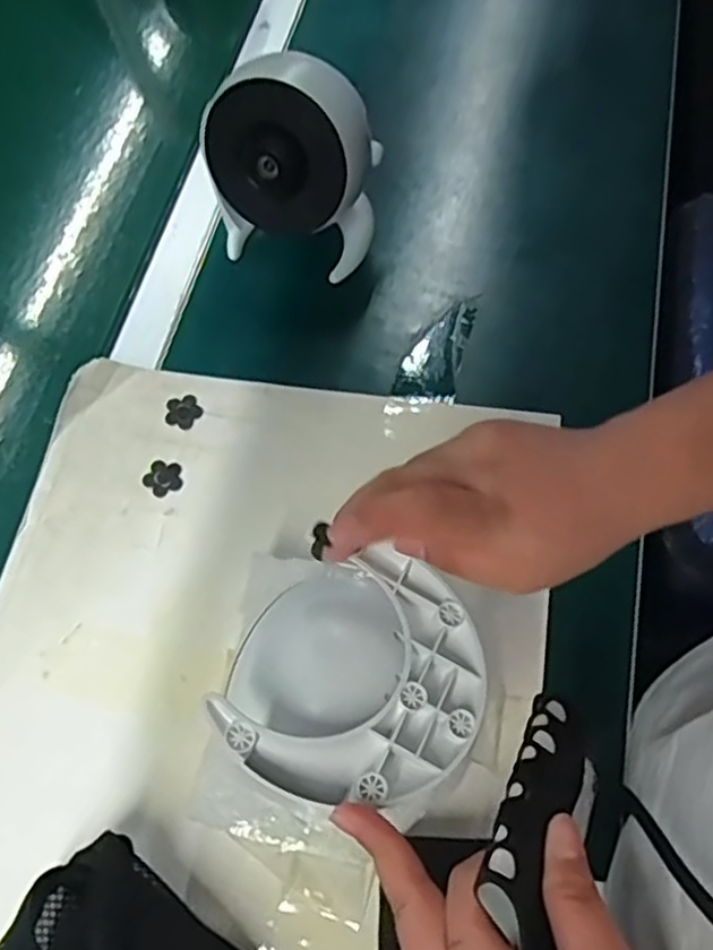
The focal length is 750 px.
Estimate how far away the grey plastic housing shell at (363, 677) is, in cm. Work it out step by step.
Opposite edges: (206, 701), (485, 701)
Actual span ≈ 12.1 cm
Span in the image = 485 - 206 = 279 px
Depth = focal length · actual span / span in the image = 750 · 12.1 / 279 = 32.5 cm
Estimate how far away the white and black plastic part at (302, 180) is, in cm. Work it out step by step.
Opposite edges: (327, 62), (329, 282)
Actual span ≈ 15.9 cm
Span in the image = √((329 - 327)² + (282 - 62)²) = 220 px
Depth = focal length · actual span / span in the image = 750 · 15.9 / 220 = 54.2 cm
